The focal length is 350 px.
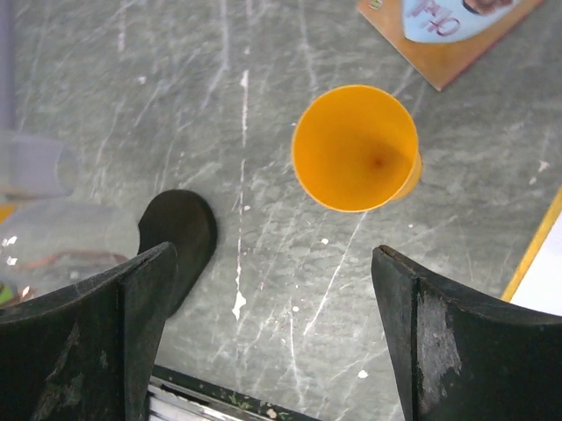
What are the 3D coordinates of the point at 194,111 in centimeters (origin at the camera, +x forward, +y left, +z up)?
(47.5, 12.8, 13.3)

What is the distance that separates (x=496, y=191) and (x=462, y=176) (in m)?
0.03

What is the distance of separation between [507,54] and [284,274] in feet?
1.09

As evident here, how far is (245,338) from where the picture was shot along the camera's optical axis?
0.46 m

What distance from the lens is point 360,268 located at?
1.285 feet

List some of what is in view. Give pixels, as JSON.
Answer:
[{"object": "orange wine glass", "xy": [356, 149]}]

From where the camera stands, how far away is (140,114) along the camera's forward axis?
1.690 feet

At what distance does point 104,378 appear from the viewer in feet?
0.29

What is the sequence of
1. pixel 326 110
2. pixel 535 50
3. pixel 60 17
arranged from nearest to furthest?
pixel 326 110, pixel 535 50, pixel 60 17

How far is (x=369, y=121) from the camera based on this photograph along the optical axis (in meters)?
0.27

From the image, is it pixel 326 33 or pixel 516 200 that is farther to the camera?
pixel 326 33

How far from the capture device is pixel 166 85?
1.617 ft

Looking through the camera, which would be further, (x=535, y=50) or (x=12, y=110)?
(x=12, y=110)

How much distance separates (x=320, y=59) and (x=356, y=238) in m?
0.21

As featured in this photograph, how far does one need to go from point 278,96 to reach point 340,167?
18.0cm

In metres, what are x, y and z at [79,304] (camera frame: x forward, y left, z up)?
(0.081, 0.049, -0.023)

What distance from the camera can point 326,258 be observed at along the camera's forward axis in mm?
408

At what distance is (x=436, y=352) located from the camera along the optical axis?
8.5 cm
